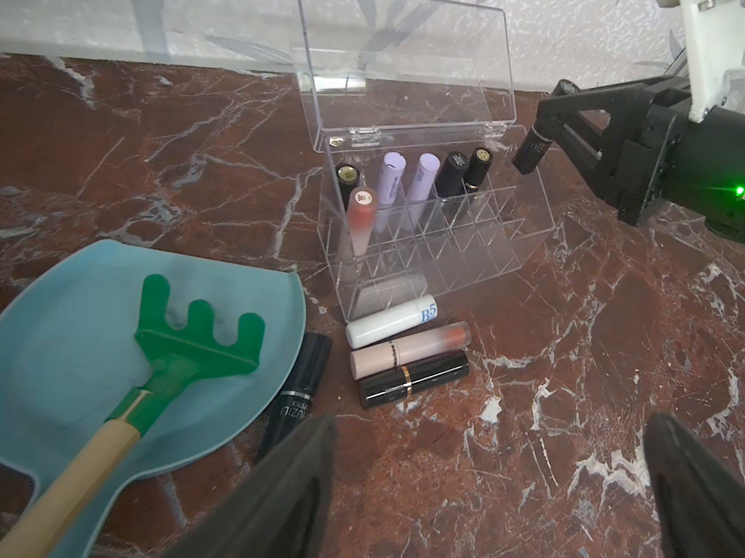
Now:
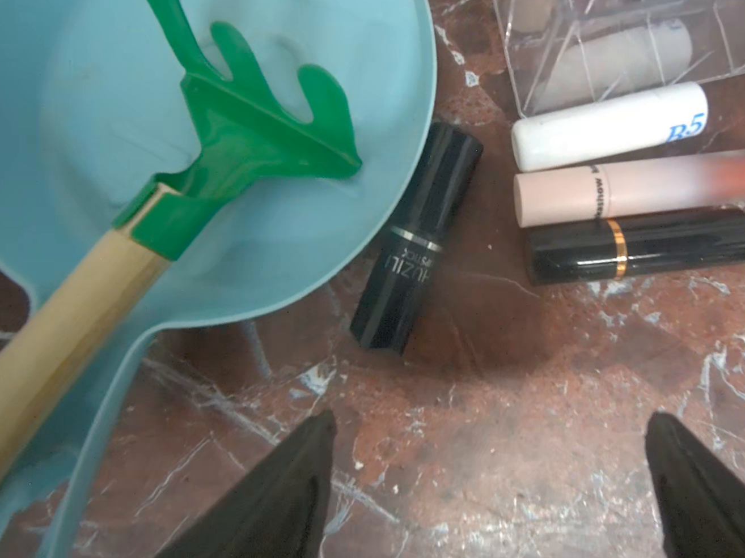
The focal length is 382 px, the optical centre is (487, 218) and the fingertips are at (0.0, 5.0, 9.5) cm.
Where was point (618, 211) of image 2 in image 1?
[404, 361]
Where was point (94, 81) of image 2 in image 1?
[59, 347]
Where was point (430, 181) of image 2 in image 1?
[306, 362]
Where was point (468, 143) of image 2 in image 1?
[326, 339]
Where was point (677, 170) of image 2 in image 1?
[429, 336]
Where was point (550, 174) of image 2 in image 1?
[368, 348]
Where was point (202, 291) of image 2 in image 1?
[150, 459]
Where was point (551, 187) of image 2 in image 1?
[370, 354]
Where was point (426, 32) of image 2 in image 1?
[297, 290]
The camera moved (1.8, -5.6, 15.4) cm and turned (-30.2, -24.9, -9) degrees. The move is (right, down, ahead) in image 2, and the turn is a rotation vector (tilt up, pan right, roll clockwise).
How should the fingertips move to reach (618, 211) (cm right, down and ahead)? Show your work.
Match in image 1: (404, 361)
Lens distortion: small, but non-square pixels can throw off triangulation
Depth ~ 13.4 cm
Right of the camera = (x - centre x) * depth / focal length = (618 - 487) * 13.4 / 382 = 4.6 cm
Down from the camera = (y - centre y) * depth / focal length = (211 - 218) * 13.4 / 382 = -0.2 cm
Offset = (right, down, depth) - fingertips = (4.6, -0.2, 13.4) - (0.0, 5.0, 9.5) = (4.6, -5.2, 3.9) cm
Is that point where the fingertips would close? no
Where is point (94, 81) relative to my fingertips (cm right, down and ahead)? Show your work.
Match in image 1: (59, 347)
Lens distortion: small
With the camera's turn undone = (59, 347) rotated by (30.2, 24.9, 9) degrees = (324, 91)
Shift in x = 324 - 94 = 230 px
Pixels from centre = 324 - 487 = -163 px
Depth = (focal length * move right - pixels from centre * move ahead) / shift = (382 * 1.8 - (-163) * 15.4) / 230 = (687.6 - (-2510.2)) / 230 = 3197.8 / 230 = 13.9 cm
Right of the camera ~ -14.3 cm
Down from the camera ~ -4.7 cm
Offset = (right, down, depth) - fingertips = (-14.3, -4.7, 13.9) - (0.0, 5.0, 9.5) = (-14.3, -9.7, 4.4) cm
Is that point where the fingertips would close? no
